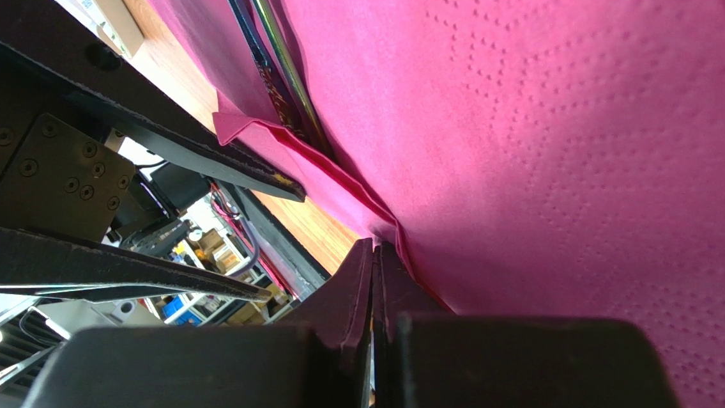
farthest of the utensil handles at pixel (279, 66) and the spot at (215, 151): spot at (215, 151)
the napkin at pixel (565, 143) camera range (mm): 55
the spot at (94, 311) distance from lens (mm): 951
straight-line distance the utensil handles at pixel (279, 66) to the napkin at pixel (565, 143) (mm): 85
the spot at (473, 284) depth (from camera) (mm): 110
3D dist the spot at (593, 303) to the spot at (94, 311) (mm): 1117
